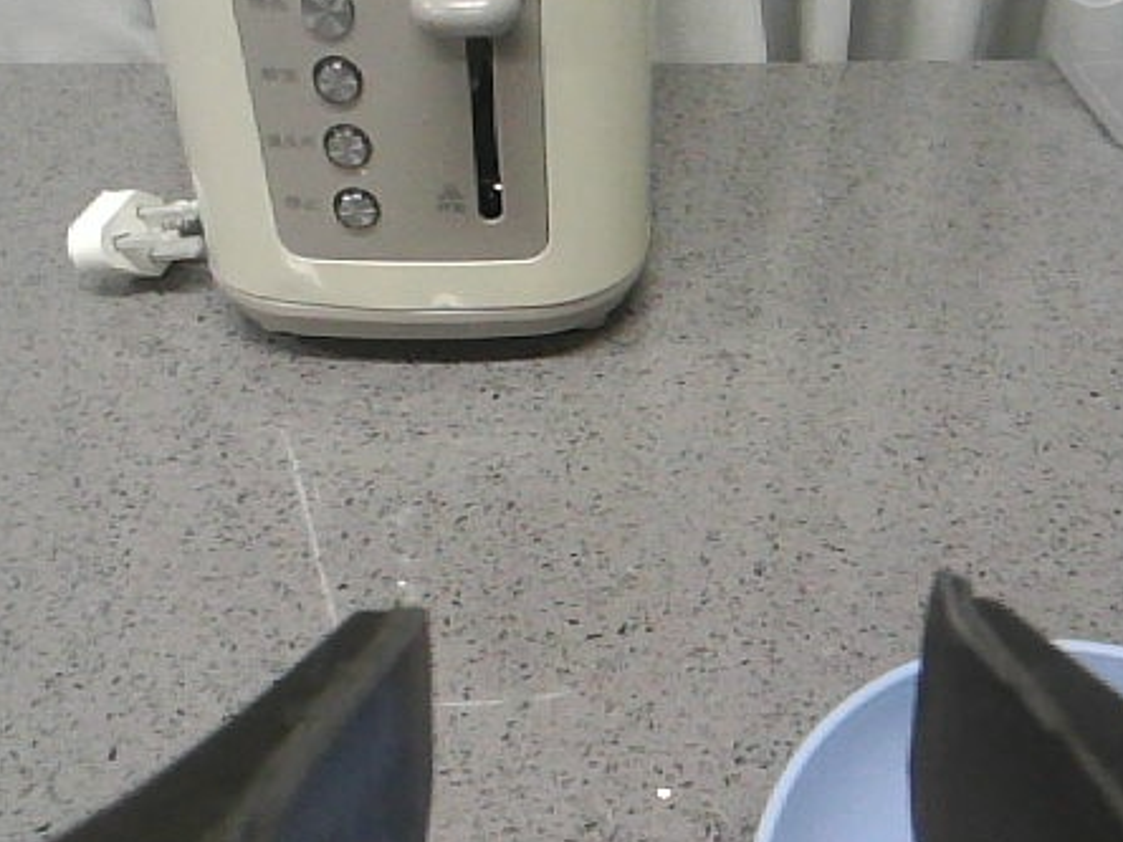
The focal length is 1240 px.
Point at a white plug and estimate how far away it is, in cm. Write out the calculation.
Location: (135, 233)
Opposite edges: (136, 190), (136, 274)
Size in pixels = 274 - 190 = 84 px
Physical size ~ 3.0 cm
Depth = focal length * physical size / size in pixels = 1240 * 3.0 / 84 = 44.3 cm
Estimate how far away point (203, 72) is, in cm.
35.7
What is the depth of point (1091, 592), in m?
0.348
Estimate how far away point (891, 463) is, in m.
0.389
